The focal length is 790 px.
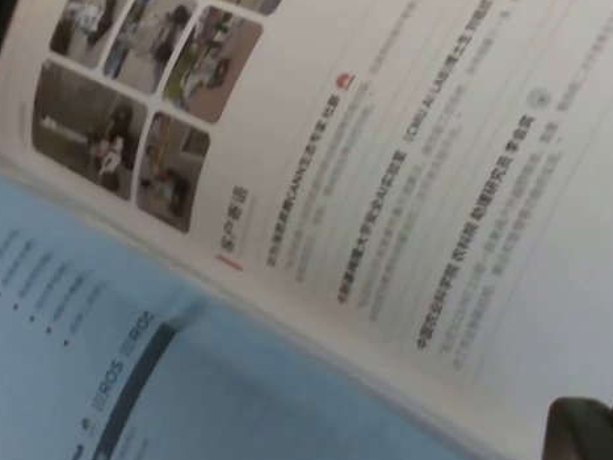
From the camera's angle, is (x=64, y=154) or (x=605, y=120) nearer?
(x=605, y=120)

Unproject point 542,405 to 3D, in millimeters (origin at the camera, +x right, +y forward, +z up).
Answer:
(71, 240, -53)

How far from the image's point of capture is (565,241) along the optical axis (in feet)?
0.794

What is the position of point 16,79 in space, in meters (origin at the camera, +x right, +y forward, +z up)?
(-0.124, 0.341, 0.064)

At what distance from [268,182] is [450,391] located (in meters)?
0.095

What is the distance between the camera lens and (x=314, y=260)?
0.273 m

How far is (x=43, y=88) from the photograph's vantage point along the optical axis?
33.3 centimetres

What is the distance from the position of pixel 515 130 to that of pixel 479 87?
19 mm

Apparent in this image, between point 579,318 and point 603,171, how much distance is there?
0.045 m

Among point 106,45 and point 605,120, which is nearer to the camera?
point 605,120

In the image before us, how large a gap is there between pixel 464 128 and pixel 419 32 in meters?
0.039

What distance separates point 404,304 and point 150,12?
0.154 meters

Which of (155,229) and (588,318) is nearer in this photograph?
(588,318)

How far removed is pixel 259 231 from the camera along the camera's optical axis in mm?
284

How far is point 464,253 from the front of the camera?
0.251 meters

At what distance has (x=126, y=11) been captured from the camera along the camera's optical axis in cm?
32.0

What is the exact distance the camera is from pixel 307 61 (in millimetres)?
284

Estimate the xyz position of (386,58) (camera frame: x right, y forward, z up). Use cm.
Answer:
(2.7, 27.3, 5.8)

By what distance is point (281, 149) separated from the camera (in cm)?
28.0

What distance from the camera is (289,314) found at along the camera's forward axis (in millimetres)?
283

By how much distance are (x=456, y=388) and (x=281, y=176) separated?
9.3cm
